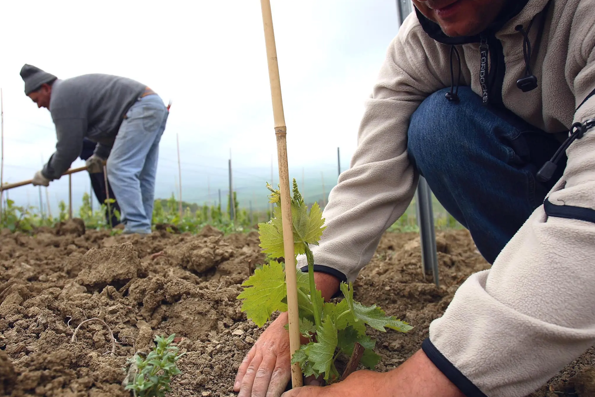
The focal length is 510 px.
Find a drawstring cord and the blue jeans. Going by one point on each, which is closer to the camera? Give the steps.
Drawstring cord: pixel (528, 52), depth ≈ 80.3 cm
Blue jeans: pixel (480, 164), depth ≈ 95.0 cm
Compare the depths: 80.3 < 95.0
Closer to the camera: drawstring cord
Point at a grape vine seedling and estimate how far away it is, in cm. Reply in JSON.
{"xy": [312, 306], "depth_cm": 82.1}
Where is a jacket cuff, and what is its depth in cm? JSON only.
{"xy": [326, 272], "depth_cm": 91.8}
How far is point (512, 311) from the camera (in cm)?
60.6
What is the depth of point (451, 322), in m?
0.65
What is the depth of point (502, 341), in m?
0.61
